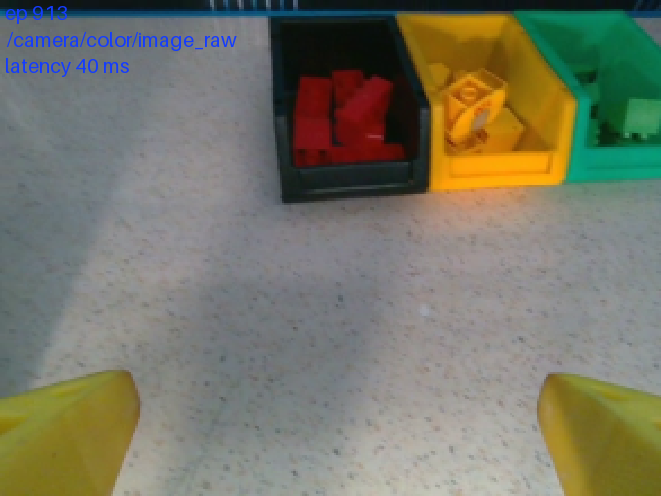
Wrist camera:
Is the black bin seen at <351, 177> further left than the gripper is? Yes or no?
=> No.
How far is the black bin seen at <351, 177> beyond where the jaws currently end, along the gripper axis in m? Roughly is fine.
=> About 0.24 meters.
